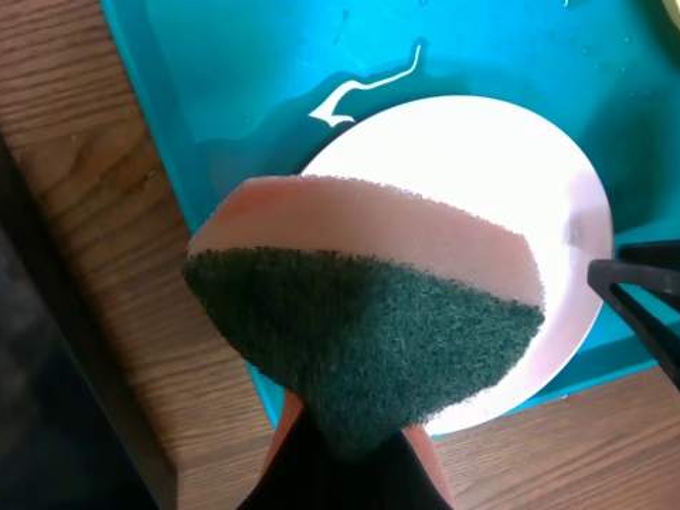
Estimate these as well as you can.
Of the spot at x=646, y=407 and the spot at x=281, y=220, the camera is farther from the spot at x=646, y=407.
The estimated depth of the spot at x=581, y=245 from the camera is 244 mm.
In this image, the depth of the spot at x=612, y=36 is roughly 223 mm.
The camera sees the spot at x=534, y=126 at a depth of 212 mm.
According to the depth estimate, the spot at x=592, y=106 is 234 mm from the camera.
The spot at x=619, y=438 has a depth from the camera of 324 mm.
